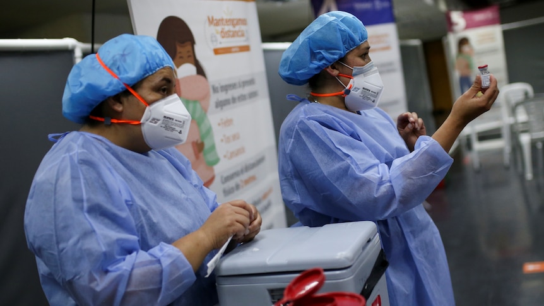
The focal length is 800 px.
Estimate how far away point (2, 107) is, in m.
2.313
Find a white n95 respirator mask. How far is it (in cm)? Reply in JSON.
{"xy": [165, 123], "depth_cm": 173.1}
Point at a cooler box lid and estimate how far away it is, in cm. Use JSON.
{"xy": [300, 248], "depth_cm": 163.1}
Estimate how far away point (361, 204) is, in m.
1.913
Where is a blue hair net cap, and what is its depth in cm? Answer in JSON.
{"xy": [105, 84], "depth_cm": 166.5}
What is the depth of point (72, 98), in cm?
168.3
